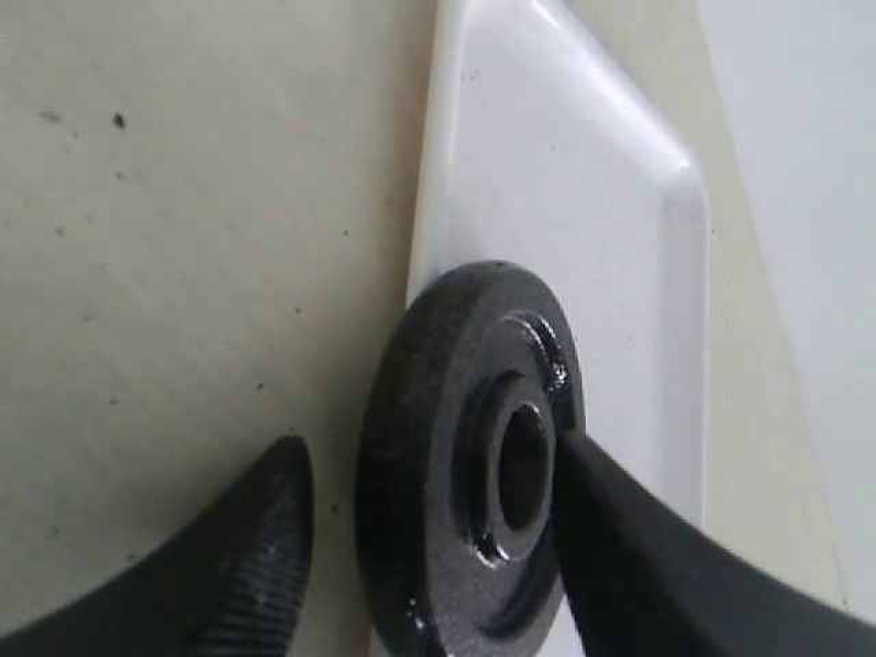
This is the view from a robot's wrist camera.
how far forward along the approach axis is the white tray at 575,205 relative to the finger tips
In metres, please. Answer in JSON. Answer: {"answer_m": 0.117}
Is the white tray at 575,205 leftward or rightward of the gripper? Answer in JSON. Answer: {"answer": "right"}
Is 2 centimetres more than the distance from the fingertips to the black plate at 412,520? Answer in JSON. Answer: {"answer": true}
